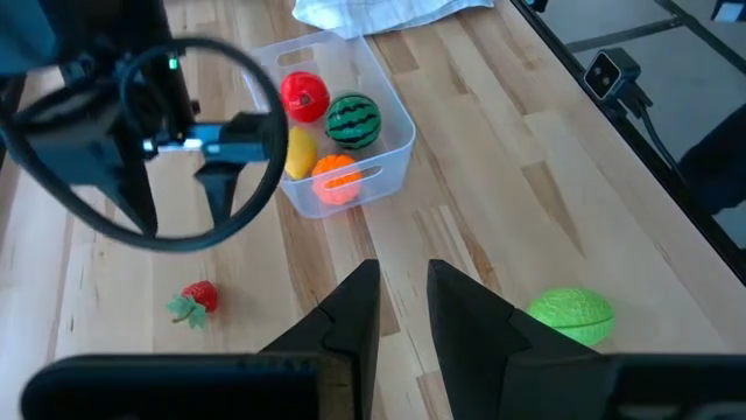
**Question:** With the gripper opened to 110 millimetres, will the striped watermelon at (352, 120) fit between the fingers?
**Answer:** yes

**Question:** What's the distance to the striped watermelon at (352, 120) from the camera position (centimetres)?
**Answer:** 39.9 centimetres

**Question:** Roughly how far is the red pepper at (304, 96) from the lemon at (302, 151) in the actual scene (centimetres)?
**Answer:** 8.2 centimetres

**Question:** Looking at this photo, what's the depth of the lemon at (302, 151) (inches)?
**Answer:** 15.7 inches

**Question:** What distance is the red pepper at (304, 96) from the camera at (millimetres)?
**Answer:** 440 millimetres

